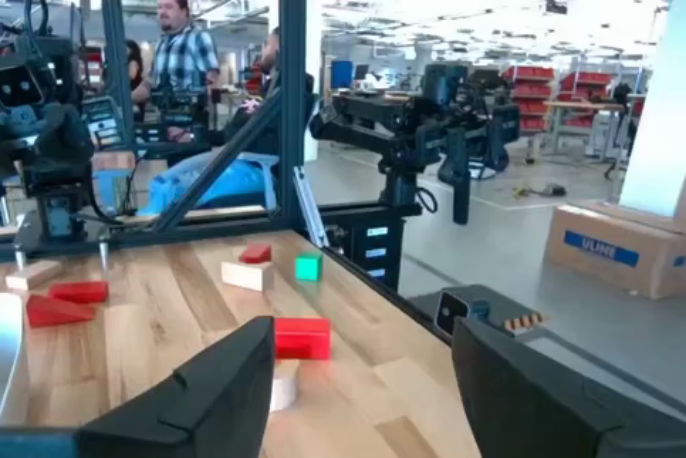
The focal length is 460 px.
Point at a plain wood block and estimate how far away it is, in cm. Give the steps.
Pixel: (29, 278)
Opposite edges: (9, 287), (58, 263)
Apparent span = √((58 − 9)² + (287 − 263)²) = 55 px
Physical span ≈ 6.7 cm
Distance from the camera = focal length × physical span ÷ apparent span = 460 × 6.7 ÷ 55 = 56.0 cm
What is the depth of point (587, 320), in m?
2.231
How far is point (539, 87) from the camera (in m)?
3.686
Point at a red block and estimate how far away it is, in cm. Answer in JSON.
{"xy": [85, 292], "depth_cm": 53.7}
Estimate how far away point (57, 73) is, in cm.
55.9
